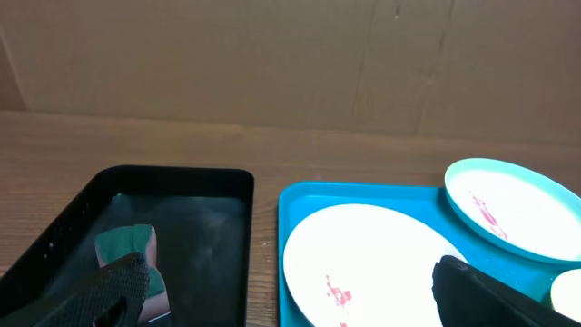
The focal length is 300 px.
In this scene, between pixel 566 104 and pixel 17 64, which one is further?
pixel 566 104

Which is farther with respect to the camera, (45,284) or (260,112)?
(260,112)

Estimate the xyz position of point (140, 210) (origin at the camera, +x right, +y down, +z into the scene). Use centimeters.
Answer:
(-18.2, 5.5, 35.1)

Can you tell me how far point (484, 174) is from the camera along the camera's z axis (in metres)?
0.451

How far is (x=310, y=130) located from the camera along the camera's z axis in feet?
2.028

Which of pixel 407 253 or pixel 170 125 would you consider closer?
pixel 407 253

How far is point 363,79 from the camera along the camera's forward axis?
585 millimetres

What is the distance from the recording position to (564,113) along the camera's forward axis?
2.077 ft

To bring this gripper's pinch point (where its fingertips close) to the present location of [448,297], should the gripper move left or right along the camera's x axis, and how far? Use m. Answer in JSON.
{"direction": "right", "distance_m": 0.047}

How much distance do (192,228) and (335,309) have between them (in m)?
0.177

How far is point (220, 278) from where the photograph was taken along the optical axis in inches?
11.04

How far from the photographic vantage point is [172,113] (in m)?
0.606

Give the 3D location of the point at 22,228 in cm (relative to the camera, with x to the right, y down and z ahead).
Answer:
(-29.3, 7.0, 31.6)

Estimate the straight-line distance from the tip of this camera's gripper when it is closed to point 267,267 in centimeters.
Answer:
21.8

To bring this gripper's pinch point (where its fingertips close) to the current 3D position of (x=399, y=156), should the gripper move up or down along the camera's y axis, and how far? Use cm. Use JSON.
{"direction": "up", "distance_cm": 4.8}

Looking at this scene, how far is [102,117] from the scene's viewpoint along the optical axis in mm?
586

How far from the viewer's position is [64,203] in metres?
0.355

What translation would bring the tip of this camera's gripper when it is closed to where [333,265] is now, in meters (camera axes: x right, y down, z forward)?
(0.043, 0.070, 0.205)

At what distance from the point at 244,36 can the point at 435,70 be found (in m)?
0.376

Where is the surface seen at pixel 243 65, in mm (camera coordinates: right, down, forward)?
(-93, -188, 564)

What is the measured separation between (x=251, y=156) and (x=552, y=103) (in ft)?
2.119

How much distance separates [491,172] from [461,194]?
0.297 feet

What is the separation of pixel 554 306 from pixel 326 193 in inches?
10.02

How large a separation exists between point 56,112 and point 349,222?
2.033 ft

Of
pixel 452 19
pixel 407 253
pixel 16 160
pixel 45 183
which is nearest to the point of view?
pixel 407 253

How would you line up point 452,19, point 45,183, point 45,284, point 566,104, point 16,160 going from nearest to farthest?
point 45,284 < point 45,183 < point 16,160 < point 452,19 < point 566,104

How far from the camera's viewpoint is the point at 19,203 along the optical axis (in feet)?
1.149
